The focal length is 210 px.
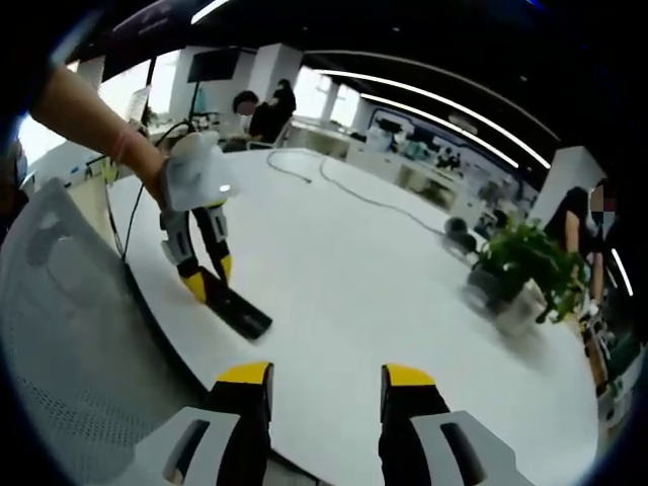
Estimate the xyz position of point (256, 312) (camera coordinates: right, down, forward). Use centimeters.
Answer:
(-8.6, 6.6, 25.9)

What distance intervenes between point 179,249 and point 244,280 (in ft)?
0.40

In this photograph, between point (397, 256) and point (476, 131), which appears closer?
point (397, 256)

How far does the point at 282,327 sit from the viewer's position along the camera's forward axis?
0.880 feet

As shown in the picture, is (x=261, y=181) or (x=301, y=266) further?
(x=261, y=181)

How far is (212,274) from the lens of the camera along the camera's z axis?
282 millimetres

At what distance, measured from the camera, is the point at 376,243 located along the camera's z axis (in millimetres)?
503

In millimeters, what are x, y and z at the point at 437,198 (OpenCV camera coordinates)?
(1891, -1030, 3099)

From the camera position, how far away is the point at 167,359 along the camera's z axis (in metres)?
0.18

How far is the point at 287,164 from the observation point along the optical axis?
86.1cm

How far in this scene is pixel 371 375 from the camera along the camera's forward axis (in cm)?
24.2

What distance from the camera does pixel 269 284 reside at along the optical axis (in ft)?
1.05

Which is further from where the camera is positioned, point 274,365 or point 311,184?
point 311,184

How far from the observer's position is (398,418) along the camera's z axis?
62 mm

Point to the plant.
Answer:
(515, 269)

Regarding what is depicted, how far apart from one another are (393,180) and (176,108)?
3.62 m

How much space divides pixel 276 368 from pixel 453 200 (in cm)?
280.3

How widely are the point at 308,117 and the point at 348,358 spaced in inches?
196.00
